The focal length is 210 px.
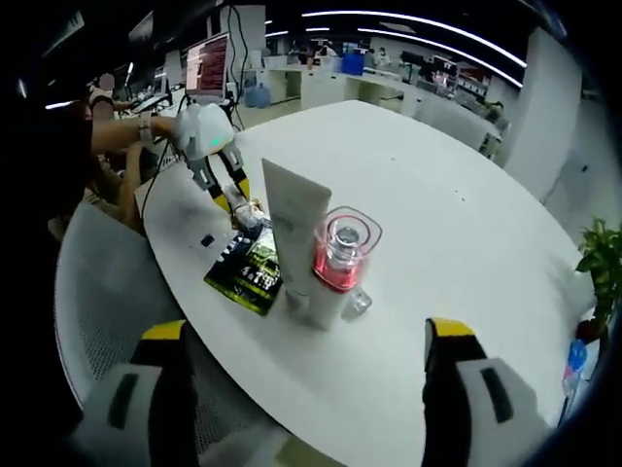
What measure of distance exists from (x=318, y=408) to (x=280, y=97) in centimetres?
413.4

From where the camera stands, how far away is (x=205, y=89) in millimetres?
497

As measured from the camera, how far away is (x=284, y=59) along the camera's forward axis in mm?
2692

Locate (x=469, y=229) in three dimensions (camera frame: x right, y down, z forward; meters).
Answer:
(0.360, -0.008, 0.354)

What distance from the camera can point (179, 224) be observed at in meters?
0.348

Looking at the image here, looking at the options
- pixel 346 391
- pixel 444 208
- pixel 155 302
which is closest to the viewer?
pixel 346 391

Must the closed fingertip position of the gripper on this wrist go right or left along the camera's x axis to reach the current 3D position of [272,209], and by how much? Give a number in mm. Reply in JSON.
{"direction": "left", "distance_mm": 41}

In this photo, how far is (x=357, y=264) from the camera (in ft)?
0.476

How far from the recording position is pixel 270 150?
527 mm

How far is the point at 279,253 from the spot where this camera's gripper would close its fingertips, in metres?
0.089

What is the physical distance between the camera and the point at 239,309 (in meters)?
0.250

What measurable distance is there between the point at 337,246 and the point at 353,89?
9.572ft

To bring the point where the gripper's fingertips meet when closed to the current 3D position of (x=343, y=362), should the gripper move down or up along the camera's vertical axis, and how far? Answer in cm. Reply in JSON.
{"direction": "down", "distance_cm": 10.1}

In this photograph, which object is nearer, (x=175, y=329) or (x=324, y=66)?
(x=175, y=329)

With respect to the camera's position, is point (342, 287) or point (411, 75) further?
point (411, 75)

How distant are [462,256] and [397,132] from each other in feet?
1.843

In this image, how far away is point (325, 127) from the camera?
642 mm

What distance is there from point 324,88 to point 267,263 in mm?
2855

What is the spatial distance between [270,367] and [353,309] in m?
0.130

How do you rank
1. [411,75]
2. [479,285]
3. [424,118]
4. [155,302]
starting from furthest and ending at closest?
1. [411,75]
2. [424,118]
3. [479,285]
4. [155,302]

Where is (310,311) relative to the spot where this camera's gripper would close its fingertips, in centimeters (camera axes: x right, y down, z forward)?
(-0.9, 4.1, 11.0)

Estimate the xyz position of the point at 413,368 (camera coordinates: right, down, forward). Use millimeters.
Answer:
(135, 175, 196)

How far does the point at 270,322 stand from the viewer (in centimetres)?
24.2

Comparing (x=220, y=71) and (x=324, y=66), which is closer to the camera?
(x=220, y=71)

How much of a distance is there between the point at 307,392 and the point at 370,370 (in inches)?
3.17

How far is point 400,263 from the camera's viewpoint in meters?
0.302

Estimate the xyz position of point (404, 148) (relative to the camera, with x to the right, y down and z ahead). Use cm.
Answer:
(31.2, -27.5, 57.5)
